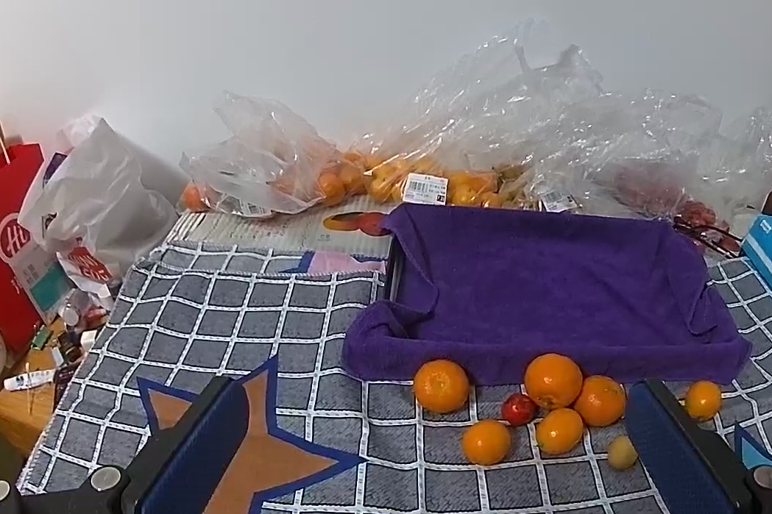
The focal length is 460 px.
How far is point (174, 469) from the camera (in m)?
0.067
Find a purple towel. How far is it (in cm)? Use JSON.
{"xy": [497, 287], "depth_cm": 44.2}
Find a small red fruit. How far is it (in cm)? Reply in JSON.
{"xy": [517, 409], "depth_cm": 31.7}
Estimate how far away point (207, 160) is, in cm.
39.3
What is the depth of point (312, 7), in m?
0.506
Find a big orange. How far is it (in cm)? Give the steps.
Location: (439, 383)
Endpoints: (413, 386), (469, 386)
Apparent span = 469 − 413 = 56 px
True span ≈ 4.1 cm
Depth = focal length × true span ÷ apparent span = 460 × 4.1 ÷ 56 = 33.7 cm
